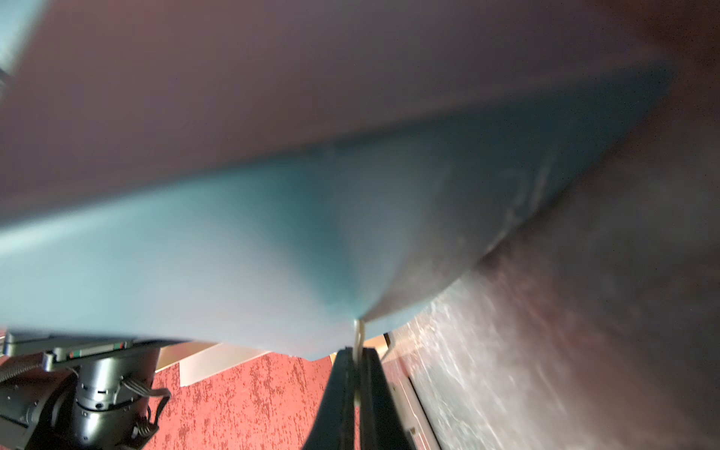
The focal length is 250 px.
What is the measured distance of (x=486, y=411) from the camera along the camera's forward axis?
0.338 feet

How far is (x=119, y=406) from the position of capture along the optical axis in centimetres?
23.0

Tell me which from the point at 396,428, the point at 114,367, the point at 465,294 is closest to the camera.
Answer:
the point at 396,428

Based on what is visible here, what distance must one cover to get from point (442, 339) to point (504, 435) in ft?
0.134

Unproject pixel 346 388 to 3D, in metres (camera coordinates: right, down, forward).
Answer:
(-0.002, 0.045, 0.073)

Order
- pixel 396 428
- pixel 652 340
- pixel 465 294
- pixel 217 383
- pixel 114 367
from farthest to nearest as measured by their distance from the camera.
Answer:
1. pixel 217 383
2. pixel 114 367
3. pixel 465 294
4. pixel 396 428
5. pixel 652 340

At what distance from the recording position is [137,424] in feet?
0.811

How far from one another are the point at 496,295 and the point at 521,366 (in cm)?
2.0

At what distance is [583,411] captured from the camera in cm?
5.6

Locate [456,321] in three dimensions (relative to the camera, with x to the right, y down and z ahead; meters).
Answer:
(0.044, 0.040, 0.107)

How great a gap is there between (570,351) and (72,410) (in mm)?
382

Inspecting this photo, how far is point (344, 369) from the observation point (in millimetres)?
81

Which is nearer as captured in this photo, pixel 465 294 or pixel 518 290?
pixel 518 290

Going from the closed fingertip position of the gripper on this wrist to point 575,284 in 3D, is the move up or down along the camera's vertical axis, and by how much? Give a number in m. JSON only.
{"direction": "up", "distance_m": 0.039}

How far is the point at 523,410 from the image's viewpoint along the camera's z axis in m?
0.078

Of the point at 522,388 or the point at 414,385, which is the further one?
the point at 414,385

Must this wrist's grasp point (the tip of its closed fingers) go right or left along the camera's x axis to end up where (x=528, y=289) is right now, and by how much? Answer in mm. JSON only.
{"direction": "right", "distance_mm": 42}

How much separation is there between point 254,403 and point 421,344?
63.0 cm

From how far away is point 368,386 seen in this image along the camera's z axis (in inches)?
2.91

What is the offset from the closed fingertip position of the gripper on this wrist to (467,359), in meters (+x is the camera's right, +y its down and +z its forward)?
(0.048, 0.005, 0.012)

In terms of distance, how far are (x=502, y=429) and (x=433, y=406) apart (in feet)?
0.352

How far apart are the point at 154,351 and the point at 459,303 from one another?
29.3cm

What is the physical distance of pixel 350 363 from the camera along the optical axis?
3.33 inches

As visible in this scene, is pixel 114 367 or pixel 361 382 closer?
pixel 361 382

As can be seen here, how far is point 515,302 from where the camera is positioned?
68 millimetres

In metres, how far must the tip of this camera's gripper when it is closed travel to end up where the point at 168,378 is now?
0.795

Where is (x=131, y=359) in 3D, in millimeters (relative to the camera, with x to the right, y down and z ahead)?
(-202, 118, 227)
